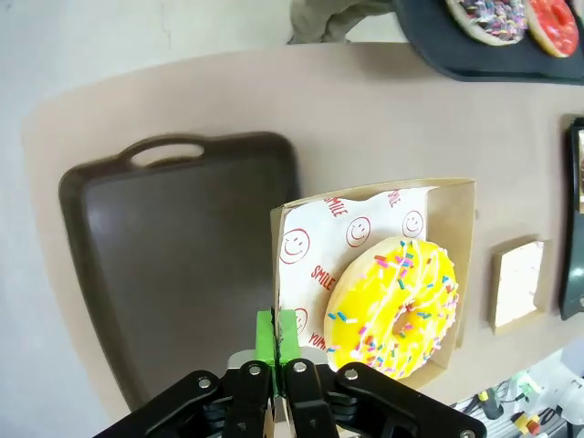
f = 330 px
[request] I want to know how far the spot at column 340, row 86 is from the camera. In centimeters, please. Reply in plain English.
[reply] The camera sees the spot at column 340, row 86 at a depth of 37.1 cm.
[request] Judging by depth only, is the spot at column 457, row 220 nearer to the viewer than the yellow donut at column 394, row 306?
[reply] no
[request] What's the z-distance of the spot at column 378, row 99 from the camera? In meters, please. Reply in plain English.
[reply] The distance from the camera to the spot at column 378, row 99 is 0.379 m.
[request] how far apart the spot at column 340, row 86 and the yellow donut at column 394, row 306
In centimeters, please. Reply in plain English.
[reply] Measured in 3D, the distance from the spot at column 340, row 86 to the yellow donut at column 394, row 306 is 29.8 cm.
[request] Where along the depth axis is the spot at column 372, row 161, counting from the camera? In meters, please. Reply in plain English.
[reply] Seen from the camera, the spot at column 372, row 161 lies at a depth of 0.393 m.
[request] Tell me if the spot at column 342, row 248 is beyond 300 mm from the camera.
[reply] no
